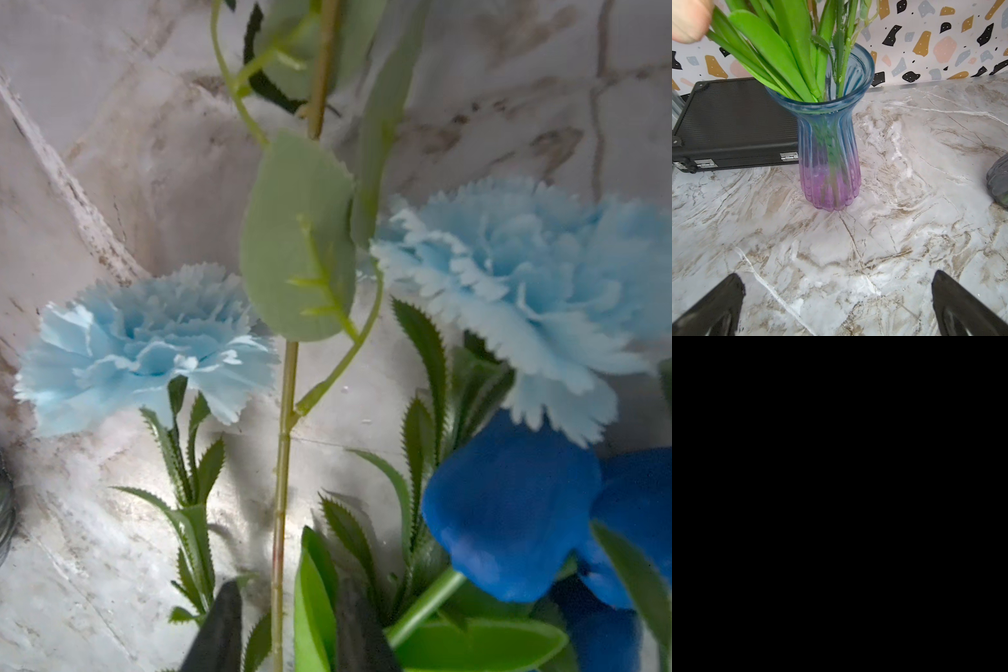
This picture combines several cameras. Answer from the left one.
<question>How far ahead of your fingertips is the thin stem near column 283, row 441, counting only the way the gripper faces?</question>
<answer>~2.5 in</answer>
